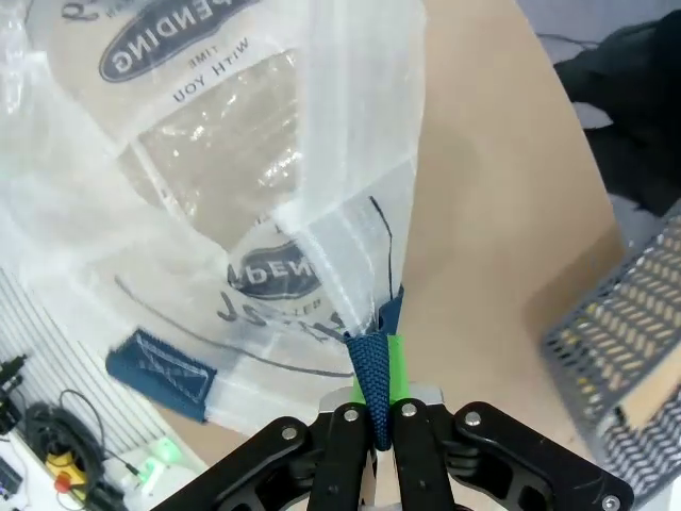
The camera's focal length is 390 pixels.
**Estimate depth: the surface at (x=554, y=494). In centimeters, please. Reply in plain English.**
In camera coordinates, the surface at (x=554, y=494) has a depth of 6 cm.

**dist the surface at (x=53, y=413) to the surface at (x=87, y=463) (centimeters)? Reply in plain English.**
The Euclidean distance from the surface at (x=53, y=413) to the surface at (x=87, y=463) measures 11 cm.

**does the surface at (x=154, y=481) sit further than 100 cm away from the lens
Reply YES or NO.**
NO.

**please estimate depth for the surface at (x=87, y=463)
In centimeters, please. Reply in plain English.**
The surface at (x=87, y=463) is at a depth of 50 cm.

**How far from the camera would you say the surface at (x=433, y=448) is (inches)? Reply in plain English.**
Measured from the camera, the surface at (x=433, y=448) is 3 in away.

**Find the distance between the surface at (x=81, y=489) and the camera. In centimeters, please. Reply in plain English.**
The estimated depth of the surface at (x=81, y=489) from the camera is 52 cm.

